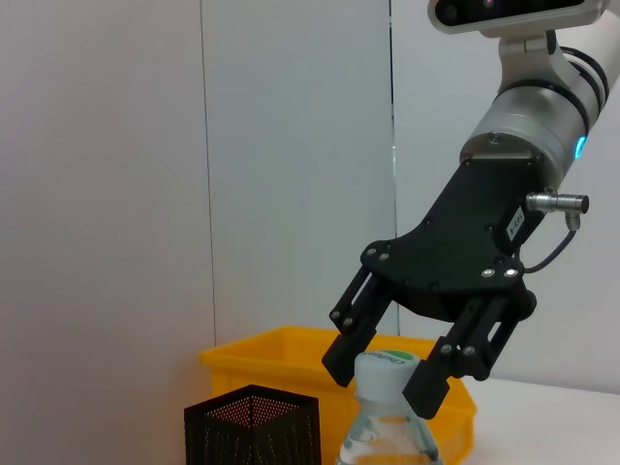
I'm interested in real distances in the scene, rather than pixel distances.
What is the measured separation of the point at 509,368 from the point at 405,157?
1.154 feet

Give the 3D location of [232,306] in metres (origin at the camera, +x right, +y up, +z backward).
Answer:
(-0.076, -0.077, -0.630)

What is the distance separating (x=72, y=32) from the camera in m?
0.474

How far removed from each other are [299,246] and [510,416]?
0.319 m

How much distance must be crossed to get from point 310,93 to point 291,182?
124mm

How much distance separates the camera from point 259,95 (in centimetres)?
66.9

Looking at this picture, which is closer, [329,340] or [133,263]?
[133,263]

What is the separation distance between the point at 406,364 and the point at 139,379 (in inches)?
12.85

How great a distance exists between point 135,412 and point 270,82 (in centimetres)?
38.6

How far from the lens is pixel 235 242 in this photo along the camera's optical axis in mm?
635

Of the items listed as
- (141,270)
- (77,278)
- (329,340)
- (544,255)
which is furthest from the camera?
(544,255)

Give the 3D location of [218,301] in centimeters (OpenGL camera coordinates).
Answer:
(-8.8, -7.0, -61.2)

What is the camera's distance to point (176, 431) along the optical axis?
0.565 metres

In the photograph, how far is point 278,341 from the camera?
0.642 meters

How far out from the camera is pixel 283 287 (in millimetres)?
704

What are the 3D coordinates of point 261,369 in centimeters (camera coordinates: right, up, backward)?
(-3.7, -11.8, -51.6)

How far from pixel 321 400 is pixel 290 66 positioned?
0.414m

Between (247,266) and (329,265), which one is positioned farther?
(329,265)

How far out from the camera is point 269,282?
2.240 ft

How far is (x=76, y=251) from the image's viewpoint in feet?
1.556

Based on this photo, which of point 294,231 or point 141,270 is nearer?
point 141,270

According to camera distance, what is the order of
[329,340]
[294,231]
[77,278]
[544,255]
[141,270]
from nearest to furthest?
[77,278] < [141,270] < [329,340] < [294,231] < [544,255]

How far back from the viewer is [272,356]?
24.84 inches
